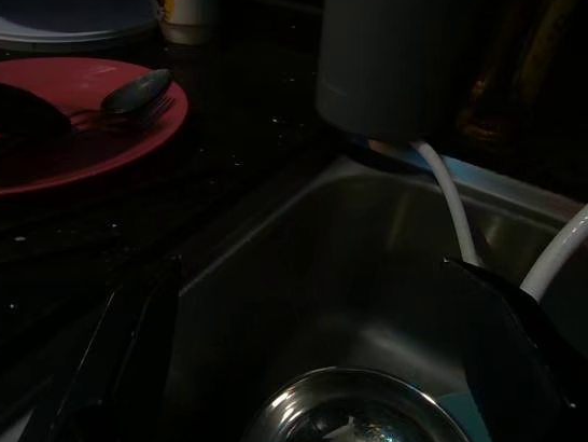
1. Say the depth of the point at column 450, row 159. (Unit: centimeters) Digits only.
36.9
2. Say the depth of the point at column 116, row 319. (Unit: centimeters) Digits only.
7.7
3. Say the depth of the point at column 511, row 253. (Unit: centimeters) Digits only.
34.9
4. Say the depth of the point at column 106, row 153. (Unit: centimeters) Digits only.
29.2
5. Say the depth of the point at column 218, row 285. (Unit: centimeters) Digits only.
28.5
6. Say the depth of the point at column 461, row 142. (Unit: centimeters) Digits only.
36.8
